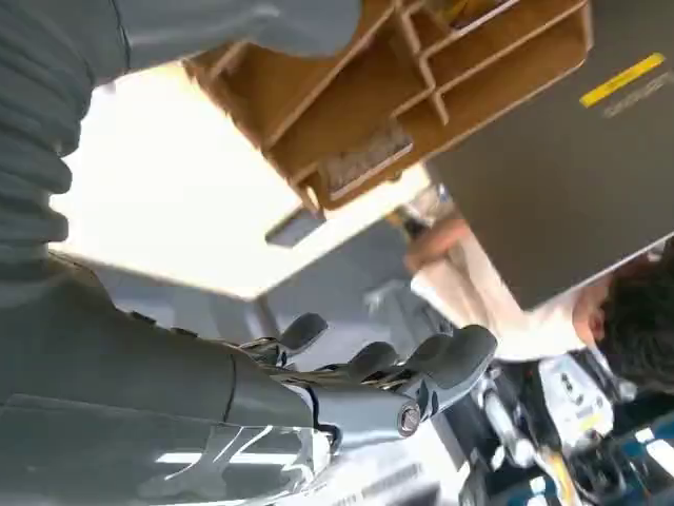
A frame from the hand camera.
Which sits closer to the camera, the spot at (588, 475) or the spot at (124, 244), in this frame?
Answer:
spot at (124, 244)
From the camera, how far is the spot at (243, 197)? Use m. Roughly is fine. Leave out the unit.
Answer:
0.51
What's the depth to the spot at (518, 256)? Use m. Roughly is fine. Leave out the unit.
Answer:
0.35
